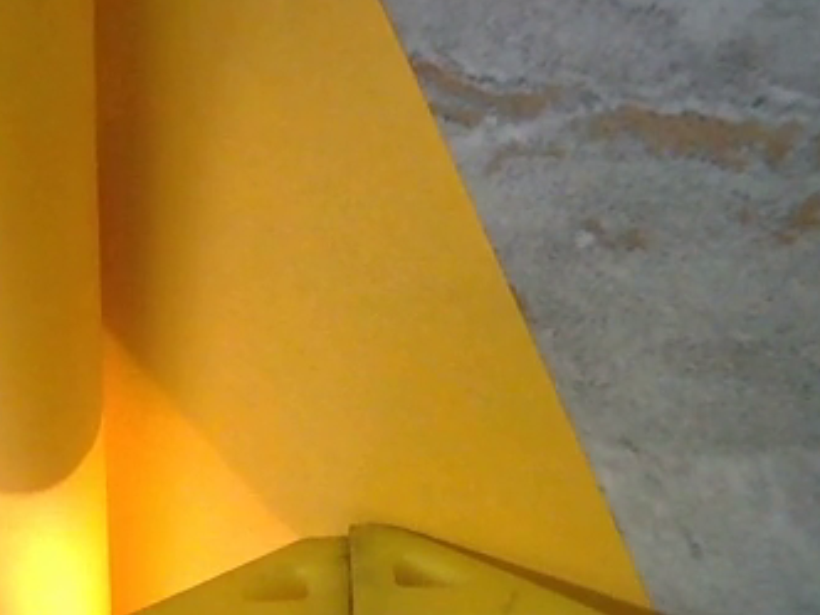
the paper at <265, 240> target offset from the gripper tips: Left: 8 mm, then up: 35 mm, then forward: 5 mm.
